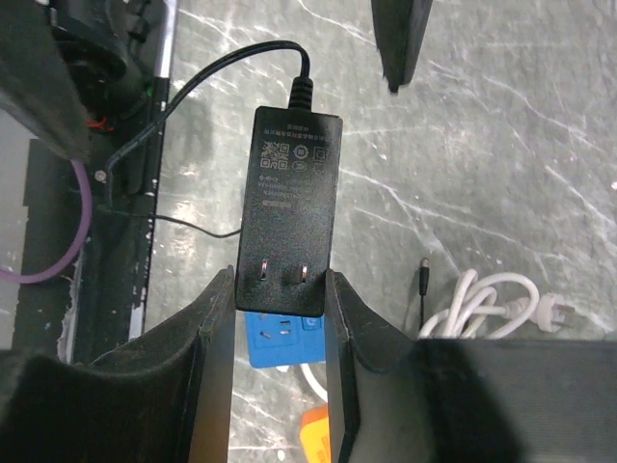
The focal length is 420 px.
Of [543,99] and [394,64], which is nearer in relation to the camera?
[394,64]

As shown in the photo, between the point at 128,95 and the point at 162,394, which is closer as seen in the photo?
the point at 162,394

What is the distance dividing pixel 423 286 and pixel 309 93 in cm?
25.7

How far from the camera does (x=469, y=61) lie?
0.41 metres

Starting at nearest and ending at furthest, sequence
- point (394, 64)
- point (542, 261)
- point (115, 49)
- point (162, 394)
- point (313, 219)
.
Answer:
point (162, 394) < point (394, 64) < point (313, 219) < point (115, 49) < point (542, 261)

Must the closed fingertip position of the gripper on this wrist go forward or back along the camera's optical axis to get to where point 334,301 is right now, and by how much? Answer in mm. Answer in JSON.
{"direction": "back", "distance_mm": 35}

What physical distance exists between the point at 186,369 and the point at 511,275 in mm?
328

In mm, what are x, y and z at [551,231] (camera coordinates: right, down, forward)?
(227, 0, 391)

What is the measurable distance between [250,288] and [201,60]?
334mm

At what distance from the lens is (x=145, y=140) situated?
0.39 m

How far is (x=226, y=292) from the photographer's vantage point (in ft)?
0.40

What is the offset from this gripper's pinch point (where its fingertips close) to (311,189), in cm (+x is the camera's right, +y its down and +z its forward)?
(0.9, -3.3, 0.1)

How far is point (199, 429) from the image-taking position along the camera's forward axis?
85 millimetres

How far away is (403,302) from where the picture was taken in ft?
1.26

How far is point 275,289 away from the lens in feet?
0.48

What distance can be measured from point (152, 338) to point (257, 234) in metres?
0.07

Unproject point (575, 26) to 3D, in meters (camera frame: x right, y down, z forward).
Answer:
(0.262, -0.202, 0.410)

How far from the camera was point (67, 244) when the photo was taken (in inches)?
15.11

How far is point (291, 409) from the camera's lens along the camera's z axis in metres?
0.38

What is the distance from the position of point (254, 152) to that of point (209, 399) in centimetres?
8.7

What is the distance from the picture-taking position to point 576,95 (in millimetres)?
404

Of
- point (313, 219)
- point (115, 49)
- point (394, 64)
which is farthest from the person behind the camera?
point (115, 49)

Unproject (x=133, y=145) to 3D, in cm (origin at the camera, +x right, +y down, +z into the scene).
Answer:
(-16.0, -7.9, 37.9)

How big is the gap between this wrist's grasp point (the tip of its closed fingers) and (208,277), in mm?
254

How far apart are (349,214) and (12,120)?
1.110 ft

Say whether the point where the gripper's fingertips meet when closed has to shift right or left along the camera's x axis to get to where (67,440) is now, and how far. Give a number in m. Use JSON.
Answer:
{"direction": "left", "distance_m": 0.018}

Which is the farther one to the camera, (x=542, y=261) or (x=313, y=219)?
(x=542, y=261)
